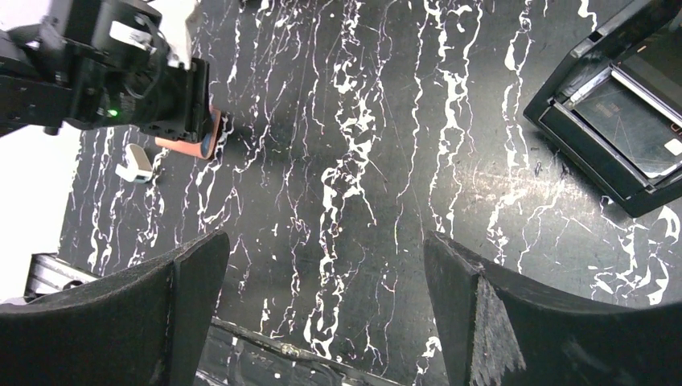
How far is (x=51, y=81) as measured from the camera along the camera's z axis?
266 millimetres

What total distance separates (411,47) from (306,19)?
0.520 feet

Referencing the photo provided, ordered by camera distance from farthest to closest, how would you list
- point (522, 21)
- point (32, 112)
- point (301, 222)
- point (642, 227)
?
point (301, 222), point (522, 21), point (642, 227), point (32, 112)

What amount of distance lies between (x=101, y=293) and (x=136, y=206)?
0.567m

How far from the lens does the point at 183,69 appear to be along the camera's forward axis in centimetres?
37.7

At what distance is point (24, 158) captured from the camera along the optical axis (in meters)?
0.638

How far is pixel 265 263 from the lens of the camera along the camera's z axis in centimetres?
44.2

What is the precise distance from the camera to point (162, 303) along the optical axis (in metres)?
0.092

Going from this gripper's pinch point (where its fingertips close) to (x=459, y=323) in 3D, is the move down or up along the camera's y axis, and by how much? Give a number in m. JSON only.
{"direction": "down", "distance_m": 0.021}

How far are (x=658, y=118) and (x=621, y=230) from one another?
0.092 m

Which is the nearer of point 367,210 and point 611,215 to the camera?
point 611,215

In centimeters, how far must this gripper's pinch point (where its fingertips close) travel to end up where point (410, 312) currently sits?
24.1

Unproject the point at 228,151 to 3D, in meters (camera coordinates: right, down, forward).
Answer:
(-0.161, -0.064, 0.495)

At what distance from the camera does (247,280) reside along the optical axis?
17.78 inches

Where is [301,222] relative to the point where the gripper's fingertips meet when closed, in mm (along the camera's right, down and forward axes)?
(-40, 14, 276)

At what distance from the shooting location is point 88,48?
0.884 feet

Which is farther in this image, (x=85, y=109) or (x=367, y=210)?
(x=367, y=210)

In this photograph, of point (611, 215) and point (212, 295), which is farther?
point (611, 215)

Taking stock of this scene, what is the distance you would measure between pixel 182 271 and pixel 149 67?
0.924 feet

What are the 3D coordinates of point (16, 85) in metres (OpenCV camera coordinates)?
(-0.231, -0.079, 0.245)

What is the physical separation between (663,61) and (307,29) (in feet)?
1.210

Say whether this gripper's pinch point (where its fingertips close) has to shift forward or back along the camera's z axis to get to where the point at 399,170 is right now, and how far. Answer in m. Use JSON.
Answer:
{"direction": "forward", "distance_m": 0.229}

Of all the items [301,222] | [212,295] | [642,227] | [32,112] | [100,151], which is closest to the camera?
[212,295]

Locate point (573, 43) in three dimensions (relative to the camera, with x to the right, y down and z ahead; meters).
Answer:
(0.214, -0.142, 0.319)

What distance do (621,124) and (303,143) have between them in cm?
31.8

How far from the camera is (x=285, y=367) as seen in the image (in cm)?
41.4

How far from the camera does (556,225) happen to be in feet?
1.007
